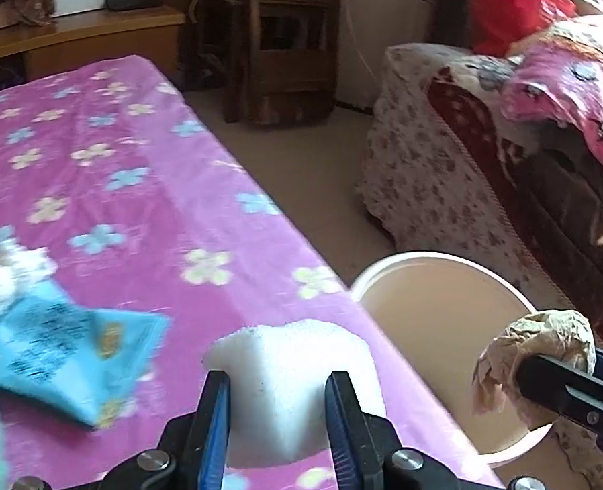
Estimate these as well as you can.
Range to the surface at [181, 146]?
A: 0.779 meters
B: 1.412 meters
C: 0.429 meters
Answer: C
how far away is the surface at [138, 470] from the camera in this shot
A: 0.069 meters
B: 0.033 meters
Answer: A
What's the 3D distance the surface at [589, 256] to the surface at [354, 242]?
A: 0.302 meters
B: 0.609 meters
C: 0.150 meters
Answer: B
what depth is the surface at [589, 256] at
A: 0.520 meters
B: 1.045 meters
Answer: A
Distance of the surface at [181, 146] relative to the surface at [311, 270]?
A: 0.219 meters
B: 0.457 meters
Answer: A
Could you estimate how far the surface at [482, 15] is from the camera?
A: 0.843 meters
B: 0.596 meters
Answer: A
